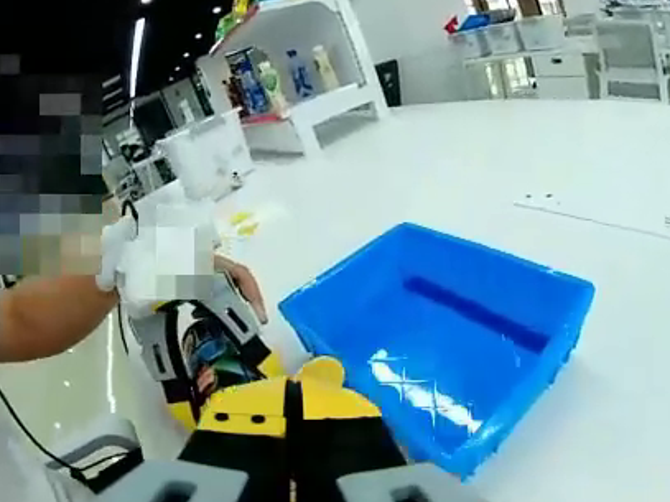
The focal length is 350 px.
**In this image, is the can at pixel x=198, y=343 over 700 millimeters away from the camera?
A: Yes
B: No**
B

**From the camera's point of view, is the blue box at pixel x=443, y=339 or the spot at pixel x=267, y=180 farther away?
A: the spot at pixel x=267, y=180
B: the blue box at pixel x=443, y=339**
A

**Which has the larger distance to the camera, the spot at pixel x=382, y=333 or the spot at pixel x=456, y=190?
A: the spot at pixel x=382, y=333
B: the spot at pixel x=456, y=190**
B

**How much more depth does the spot at pixel x=466, y=45 have than the spot at pixel x=404, y=311?
A: 2827 millimeters
B: 1808 millimeters
C: 4421 millimeters**
B

**How far back from the lens is the spot at pixel x=417, y=175?
A: 1167 millimeters
B: 3501 millimeters
C: 2021 millimeters
D: 673 millimeters**
D

**Straight-line distance, the blue box at pixel x=443, y=339 to the can at pixel x=198, y=343?
A: 236 millimeters
B: 333 millimeters**
A

**What is the direct line distance between the spot at pixel x=466, y=45 and the spot at pixel x=417, y=175?
A: 1210 millimeters
B: 2215 millimeters
C: 661 millimeters**
B

**What's the camera depth reading for the spot at pixel x=519, y=127?
A: 718 millimeters
B: 1313 millimeters**
A

